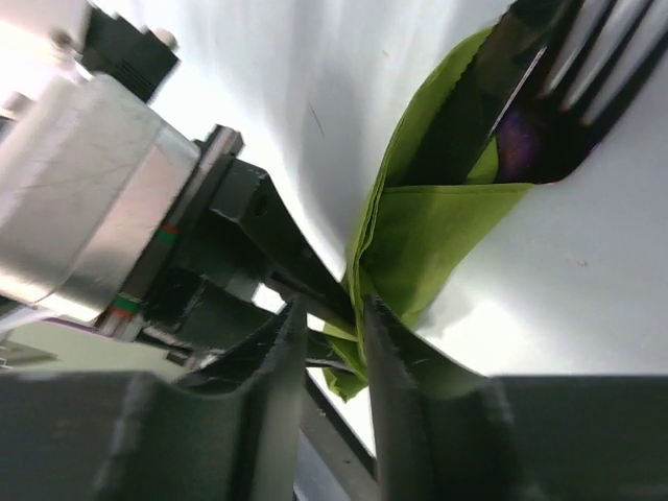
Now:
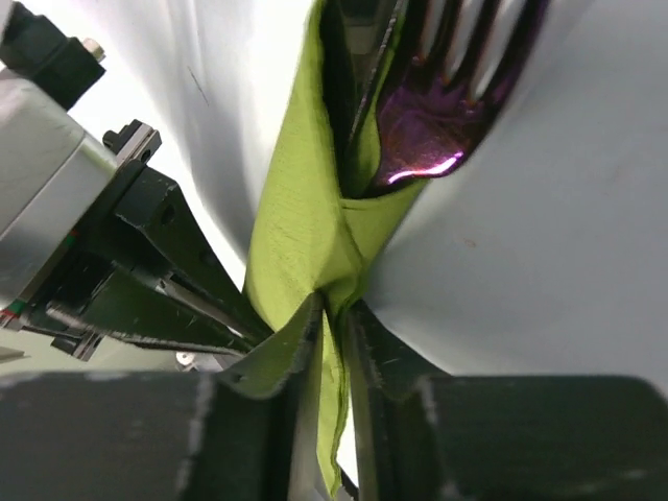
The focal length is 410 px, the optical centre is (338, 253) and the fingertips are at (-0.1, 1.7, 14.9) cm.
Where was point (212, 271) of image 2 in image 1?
[309, 265]
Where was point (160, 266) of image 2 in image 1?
[259, 265]
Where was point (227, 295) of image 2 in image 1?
[326, 288]
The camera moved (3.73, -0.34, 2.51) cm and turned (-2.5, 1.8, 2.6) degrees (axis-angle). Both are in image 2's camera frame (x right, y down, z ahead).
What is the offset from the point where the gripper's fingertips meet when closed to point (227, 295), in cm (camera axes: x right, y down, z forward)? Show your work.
Match in image 1: (326, 288)
Lens distortion: small
Corrected for the turn = (326, 288) rotated by (2.5, -1.8, -2.6) degrees = (314, 271)
Disparity in x = 314 - 227 = 87 px
Pixels from centre = 314 - 338 = -24 px
Depth = (focal length × move right - pixels from centre × move ahead) / disparity = (410 × 3.73 - (-24) × 2.51) / 87 = (1529.3 - (-60.24)) / 87 = 1589.54 / 87 = 18.3 cm
Right of the camera = (x - centre x) × depth / focal length = (227 - 338) × 18.3 / 410 = -5.0 cm
Down from the camera = (y - centre y) × depth / focal length = (295 - 253) × 18.3 / 410 = 1.9 cm
Offset = (right, down, depth) - fingertips = (-5.0, 1.9, 18.3) - (-0.1, 1.7, 14.9) = (-4.9, 0.2, 3.4) cm
If I closed now, would that point be between the fingertips? no
